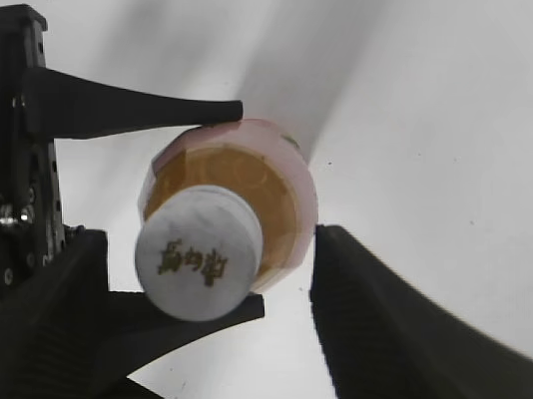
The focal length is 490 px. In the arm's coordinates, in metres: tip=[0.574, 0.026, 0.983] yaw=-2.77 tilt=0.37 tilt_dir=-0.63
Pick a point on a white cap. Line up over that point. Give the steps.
White cap: pixel (199, 246)
Where the gripper would land: (211, 263)
Error right in the image ≈ -0.002 m
Error up in the image ≈ 0.006 m
Image right, in the arm's axes = (cos(yaw), sin(yaw)) = (cos(-2.77), sin(-2.77)) = (-0.932, -0.363)
Image up, in the arm's axes = (-sin(yaw), cos(yaw)) = (0.363, -0.932)
Move = error right × image right + error up × image up = -0.002 × (-0.932, -0.363) + 0.006 × (0.363, -0.932) = (0.004, -0.005) m
Target = tip + move = (0.574, 0.026) + (0.004, -0.005) = (0.578, 0.021) m
Distance to move = √(0.004² + (-0.005)²) = 0.006 m
Lined up already (within 0.02 m)? 0.006 < 0.02, so yes
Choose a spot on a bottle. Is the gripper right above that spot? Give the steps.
Bottle: pixel (228, 203)
Where the gripper would land: (211, 263)
Error right in the image ≈ 0.004 m
Error up in the image ≈ 0.016 m
Image right, in the arm's axes = (cos(yaw), sin(yaw)) = (cos(-2.77), sin(-2.77)) = (-0.932, -0.363)
Image up, in the arm's axes = (-sin(yaw), cos(yaw)) = (0.363, -0.932)
Move = error right × image right + error up × image up = 0.004 × (-0.932, -0.363) + 0.016 × (0.363, -0.932) = (0.002, -0.016) m
Target = tip + move = (0.574, 0.026) + (0.002, -0.016) = (0.576, 0.010) m
Distance to move = √(0.002² + (-0.016)²) = 0.016 m
Lined up (within 0.02 m)? 0.016 < 0.02, so yes
